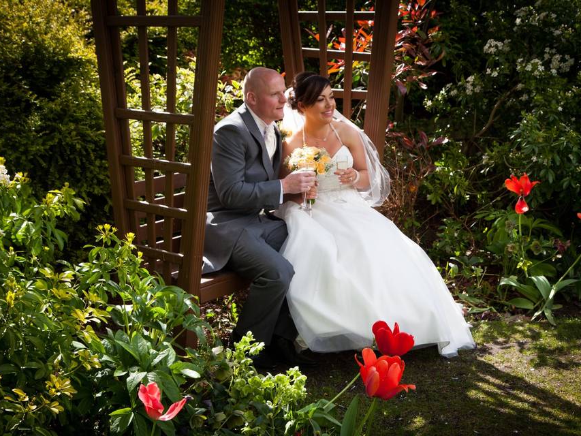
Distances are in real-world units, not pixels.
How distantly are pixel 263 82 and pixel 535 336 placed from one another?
7.47 ft

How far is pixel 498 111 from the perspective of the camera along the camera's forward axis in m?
5.96

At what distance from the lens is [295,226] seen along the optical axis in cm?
402

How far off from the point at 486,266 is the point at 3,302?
3931mm

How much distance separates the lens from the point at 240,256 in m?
3.75

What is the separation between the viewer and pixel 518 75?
560 centimetres

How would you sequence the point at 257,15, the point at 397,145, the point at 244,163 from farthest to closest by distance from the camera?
the point at 257,15, the point at 397,145, the point at 244,163

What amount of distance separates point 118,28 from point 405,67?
3032mm

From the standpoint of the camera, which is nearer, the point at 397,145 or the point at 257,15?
the point at 397,145

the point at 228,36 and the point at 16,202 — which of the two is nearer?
the point at 16,202

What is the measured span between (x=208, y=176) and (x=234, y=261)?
0.61 metres

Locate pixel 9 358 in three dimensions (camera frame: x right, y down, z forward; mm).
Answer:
(-860, 430, 2113)

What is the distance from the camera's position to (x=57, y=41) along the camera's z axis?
4.44m

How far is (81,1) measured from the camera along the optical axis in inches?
237

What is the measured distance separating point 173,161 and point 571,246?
9.76 feet

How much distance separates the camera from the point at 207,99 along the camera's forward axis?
3.22 meters

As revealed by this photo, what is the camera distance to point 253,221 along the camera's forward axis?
393 centimetres

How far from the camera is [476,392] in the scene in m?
3.55

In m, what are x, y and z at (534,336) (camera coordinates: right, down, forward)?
(1.51, 0.73, 4.25)

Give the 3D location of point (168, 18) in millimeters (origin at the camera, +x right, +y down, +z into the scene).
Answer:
(-567, -930, 3207)

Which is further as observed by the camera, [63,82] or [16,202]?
[63,82]

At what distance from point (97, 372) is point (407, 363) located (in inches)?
80.2

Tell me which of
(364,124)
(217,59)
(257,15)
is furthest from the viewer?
(257,15)
